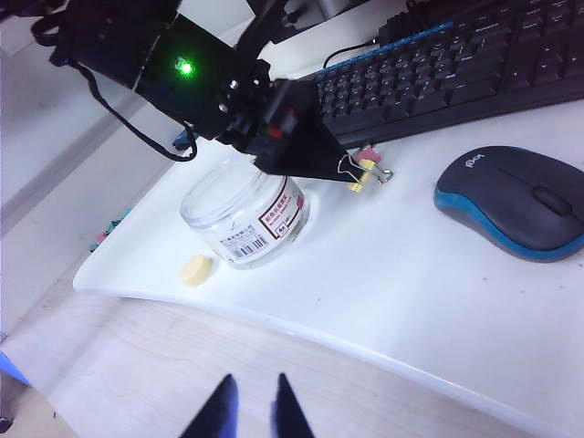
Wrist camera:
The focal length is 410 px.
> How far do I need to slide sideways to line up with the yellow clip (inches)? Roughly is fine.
2 to the right
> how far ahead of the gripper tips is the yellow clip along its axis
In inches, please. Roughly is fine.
10
